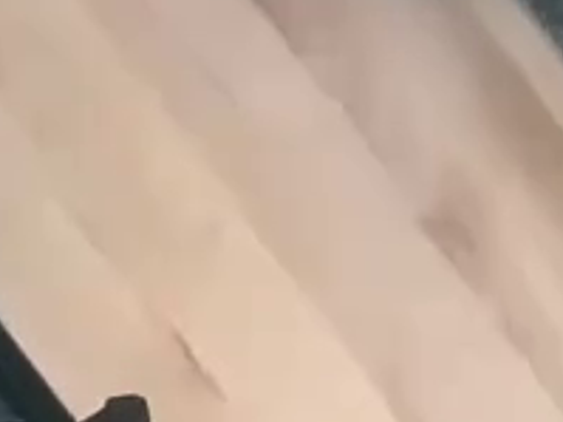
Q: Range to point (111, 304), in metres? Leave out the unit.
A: 0.326
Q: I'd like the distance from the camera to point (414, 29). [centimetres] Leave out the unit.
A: 27.2
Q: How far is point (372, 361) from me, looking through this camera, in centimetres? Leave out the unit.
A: 29.4
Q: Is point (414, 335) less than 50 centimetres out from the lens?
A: Yep.
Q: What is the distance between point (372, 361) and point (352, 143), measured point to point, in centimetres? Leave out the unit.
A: 7.0
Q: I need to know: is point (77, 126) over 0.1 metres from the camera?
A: Yep.
